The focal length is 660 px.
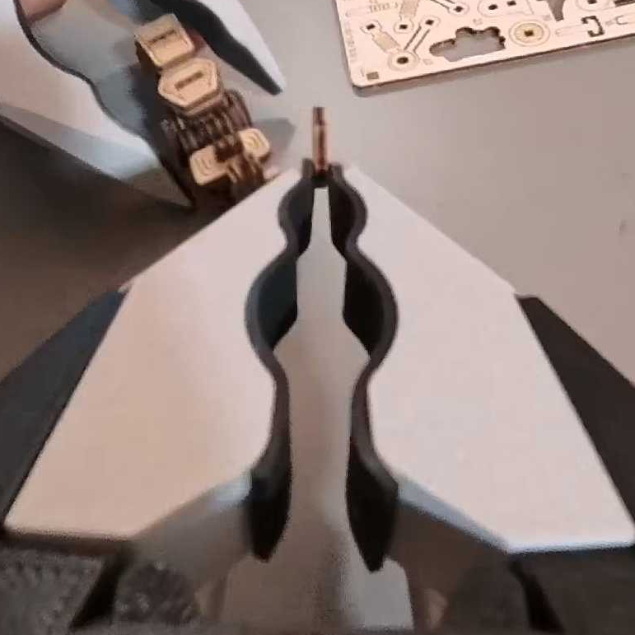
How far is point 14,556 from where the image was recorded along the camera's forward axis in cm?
6.6

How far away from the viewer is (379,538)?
80 millimetres

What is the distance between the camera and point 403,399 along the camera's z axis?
0.264 feet

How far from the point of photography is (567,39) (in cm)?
22.5
